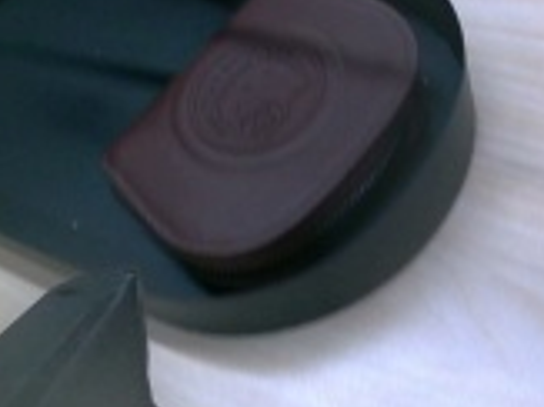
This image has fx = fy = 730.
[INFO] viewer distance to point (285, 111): 24.0 cm
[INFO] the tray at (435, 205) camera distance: 22.2 cm
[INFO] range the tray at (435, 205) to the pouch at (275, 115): 6.0 cm
